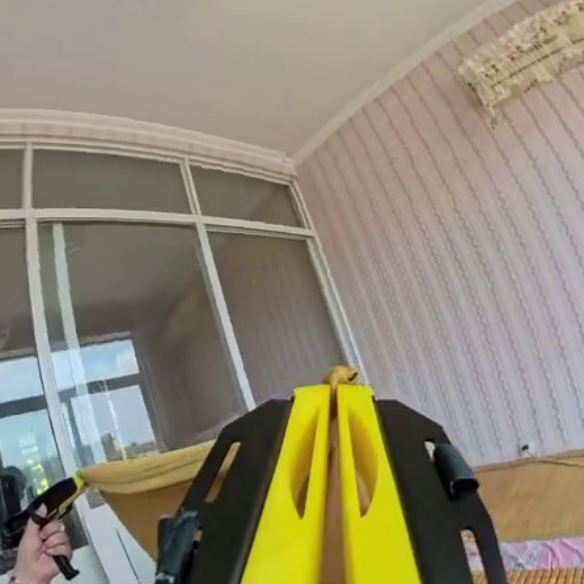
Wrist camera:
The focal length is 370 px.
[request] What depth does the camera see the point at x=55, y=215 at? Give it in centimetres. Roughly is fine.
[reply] approximately 174 centimetres
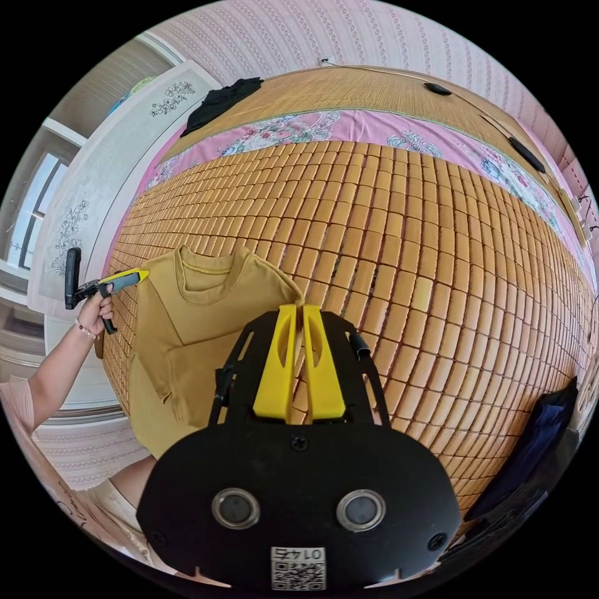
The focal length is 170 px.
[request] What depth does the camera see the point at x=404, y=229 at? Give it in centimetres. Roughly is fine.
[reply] approximately 18 centimetres
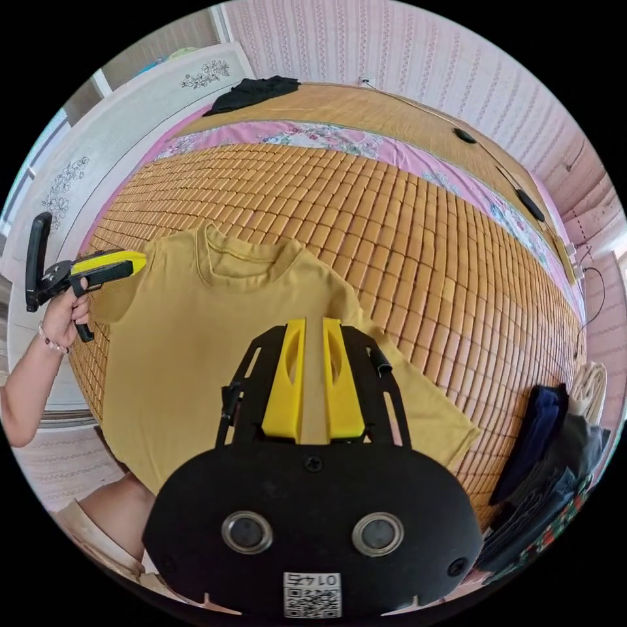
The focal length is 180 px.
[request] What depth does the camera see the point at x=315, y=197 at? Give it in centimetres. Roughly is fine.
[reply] approximately 27 centimetres
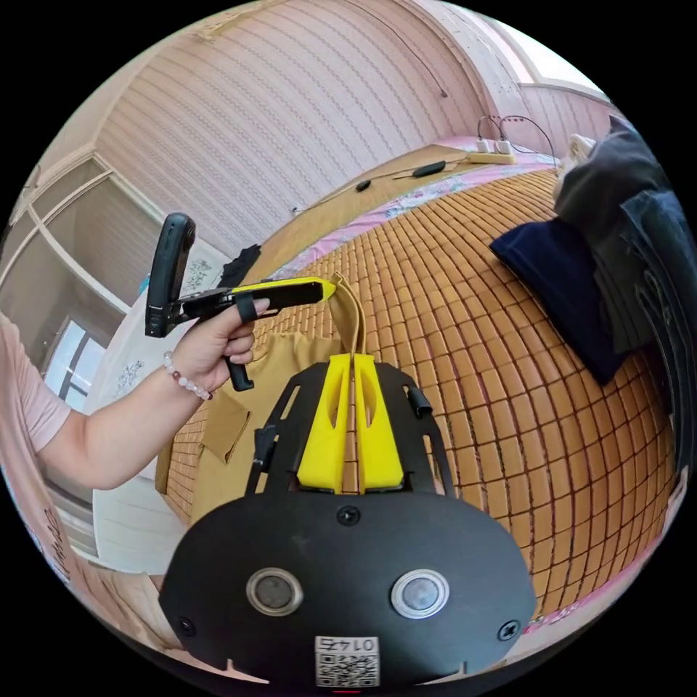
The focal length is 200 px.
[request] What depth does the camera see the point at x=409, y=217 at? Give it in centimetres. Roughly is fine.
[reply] approximately 46 centimetres
